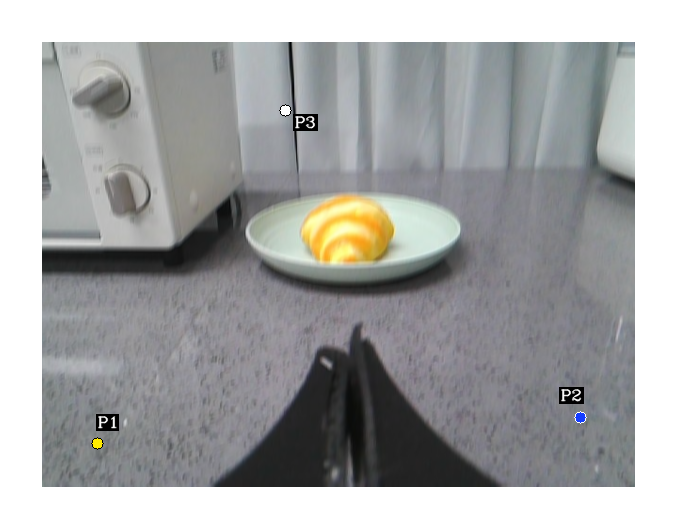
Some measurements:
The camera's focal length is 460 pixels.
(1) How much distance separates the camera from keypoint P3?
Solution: roughly 72.5 cm
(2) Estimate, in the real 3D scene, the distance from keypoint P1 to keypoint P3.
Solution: roughly 59.7 cm
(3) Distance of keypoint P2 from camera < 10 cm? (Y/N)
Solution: N
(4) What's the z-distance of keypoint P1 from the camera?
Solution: roughly 22.8 cm
